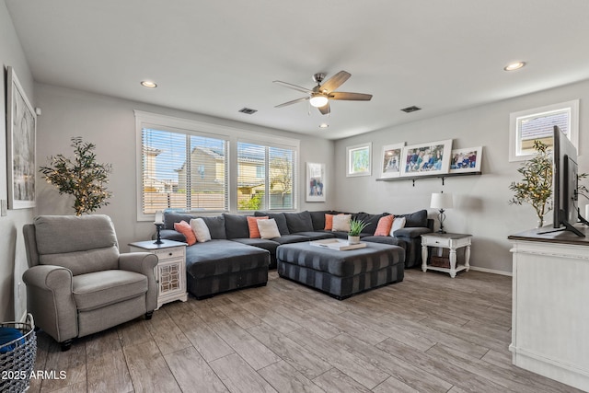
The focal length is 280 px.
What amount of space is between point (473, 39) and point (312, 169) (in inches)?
172

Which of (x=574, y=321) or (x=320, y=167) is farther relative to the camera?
(x=320, y=167)

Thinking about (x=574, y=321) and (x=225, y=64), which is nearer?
(x=574, y=321)

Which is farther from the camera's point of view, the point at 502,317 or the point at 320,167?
the point at 320,167

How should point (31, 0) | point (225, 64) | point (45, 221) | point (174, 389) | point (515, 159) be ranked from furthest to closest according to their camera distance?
point (515, 159) → point (225, 64) → point (45, 221) → point (31, 0) → point (174, 389)

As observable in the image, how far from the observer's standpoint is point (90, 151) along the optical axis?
396cm

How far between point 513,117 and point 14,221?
6.13 metres

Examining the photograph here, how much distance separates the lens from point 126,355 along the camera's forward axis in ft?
6.82

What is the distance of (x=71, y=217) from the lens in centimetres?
278

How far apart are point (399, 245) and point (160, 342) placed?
12.0 ft

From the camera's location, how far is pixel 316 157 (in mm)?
6855

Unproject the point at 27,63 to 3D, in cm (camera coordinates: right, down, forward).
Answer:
(-293, -145, 310)

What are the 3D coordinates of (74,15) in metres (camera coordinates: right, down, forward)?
(-1.82, -1.50, 2.34)

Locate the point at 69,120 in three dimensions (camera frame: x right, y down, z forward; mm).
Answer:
(-3047, -1034, 3836)

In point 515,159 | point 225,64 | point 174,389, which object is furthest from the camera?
point 515,159

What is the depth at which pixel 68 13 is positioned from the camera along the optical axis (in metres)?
2.32

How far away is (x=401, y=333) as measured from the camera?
2424 millimetres

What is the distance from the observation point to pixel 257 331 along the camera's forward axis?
96.7 inches

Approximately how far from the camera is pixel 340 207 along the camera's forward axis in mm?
7098

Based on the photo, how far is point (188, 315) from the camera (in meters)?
2.82

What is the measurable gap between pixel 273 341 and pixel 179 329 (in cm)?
88

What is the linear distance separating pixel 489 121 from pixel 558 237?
132 inches

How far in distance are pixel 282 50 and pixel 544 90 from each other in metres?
3.78
